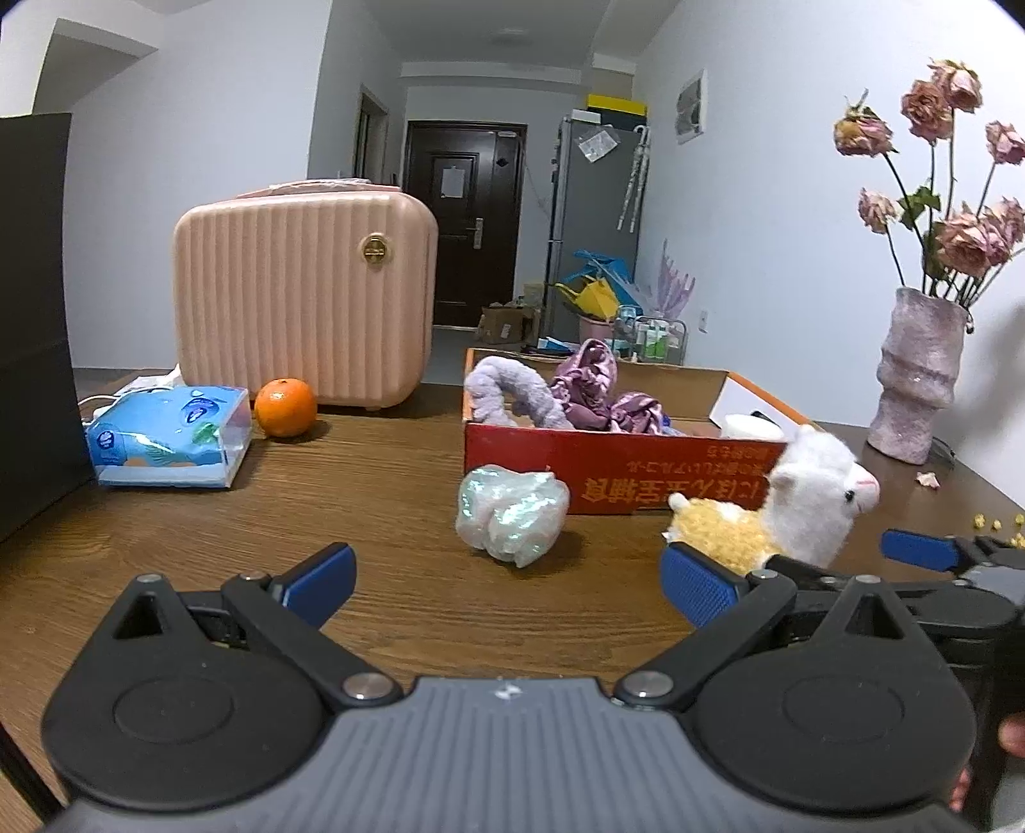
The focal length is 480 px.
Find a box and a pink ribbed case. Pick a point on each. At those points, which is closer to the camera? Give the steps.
Box: pixel (500, 325), depth ≈ 411.6 cm
Pink ribbed case: pixel (279, 282), depth ≈ 43.3 cm
Depths: 43.3 < 411.6
Closer: pink ribbed case
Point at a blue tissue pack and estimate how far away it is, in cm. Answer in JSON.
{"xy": [165, 435], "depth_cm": 30.3}
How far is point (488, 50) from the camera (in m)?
3.157
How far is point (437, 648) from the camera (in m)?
0.222
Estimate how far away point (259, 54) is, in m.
1.848
